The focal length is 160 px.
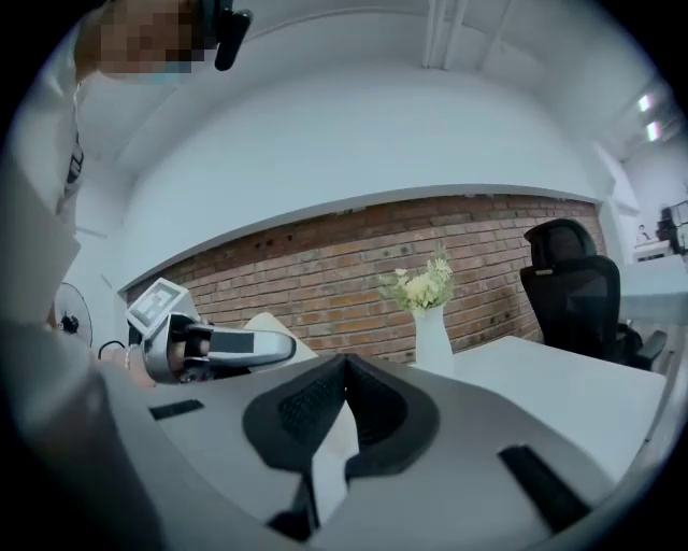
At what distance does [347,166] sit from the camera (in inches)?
25.72

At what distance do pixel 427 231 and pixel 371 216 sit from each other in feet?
0.915

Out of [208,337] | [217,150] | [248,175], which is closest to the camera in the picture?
[208,337]

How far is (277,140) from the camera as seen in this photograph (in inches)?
28.67

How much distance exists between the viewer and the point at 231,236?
2.422ft

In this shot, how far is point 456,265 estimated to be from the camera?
68.9 cm

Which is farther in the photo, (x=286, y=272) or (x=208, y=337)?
(x=286, y=272)

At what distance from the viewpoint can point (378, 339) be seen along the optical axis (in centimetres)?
69.4

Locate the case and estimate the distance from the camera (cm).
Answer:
(270,321), 16.8 cm

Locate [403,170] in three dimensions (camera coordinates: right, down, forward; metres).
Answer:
(0.248, -0.461, 0.622)

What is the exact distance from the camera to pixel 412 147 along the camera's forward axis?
0.629 meters

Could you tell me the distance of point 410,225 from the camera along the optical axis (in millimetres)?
733

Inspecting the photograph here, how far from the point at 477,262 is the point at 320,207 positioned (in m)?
0.792

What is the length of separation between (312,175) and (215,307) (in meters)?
0.913

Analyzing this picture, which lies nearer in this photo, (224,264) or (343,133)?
(343,133)

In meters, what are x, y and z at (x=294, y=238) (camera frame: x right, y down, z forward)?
(-0.269, -0.190, 0.793)

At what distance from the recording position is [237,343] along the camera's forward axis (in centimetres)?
12.1

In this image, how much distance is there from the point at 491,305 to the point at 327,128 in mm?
1247
